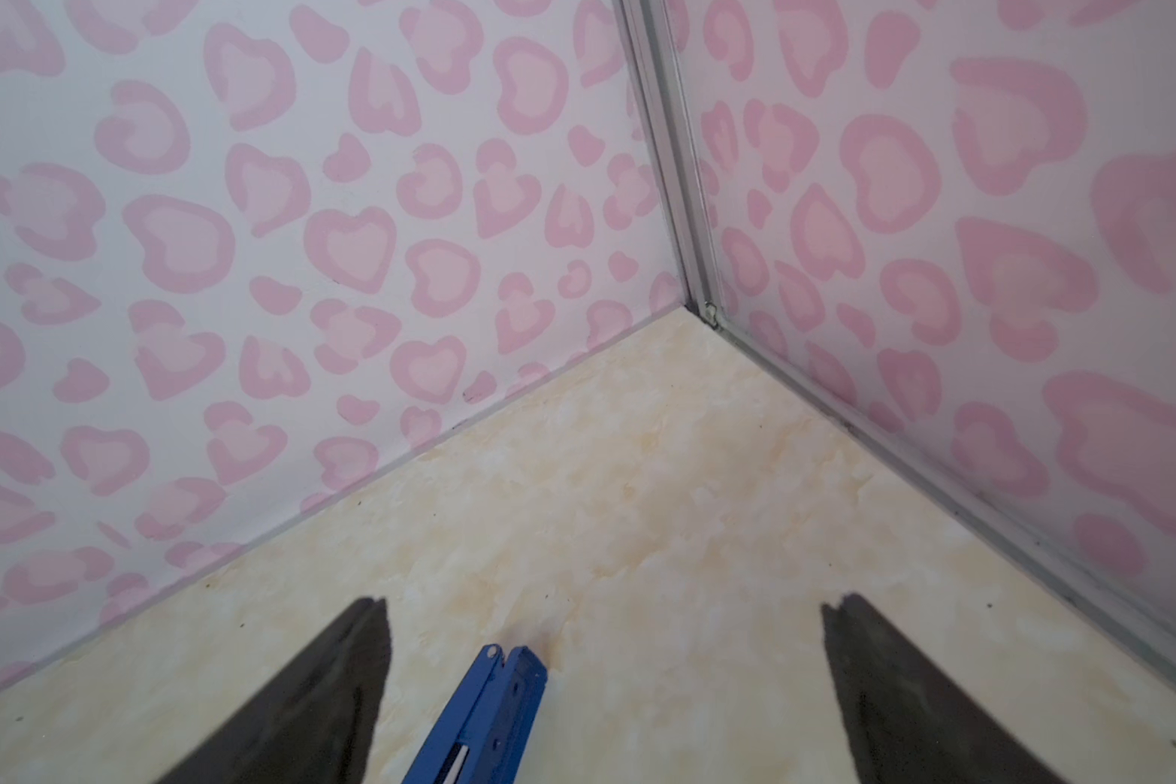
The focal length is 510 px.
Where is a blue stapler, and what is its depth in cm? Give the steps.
Position in the image: (469, 754)
Edge pixels: (446, 707), (523, 749)
Size in the image = sqrt((523 - 446)^2 + (749 - 707)^2) = 88 px
Actual size: about 4.7 cm
Distance = focal length * actual size / size in the image = 510 * 4.7 / 88 = 27.2 cm
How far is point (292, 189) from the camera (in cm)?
40.7
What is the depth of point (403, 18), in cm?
39.3
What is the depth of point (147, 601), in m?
0.468
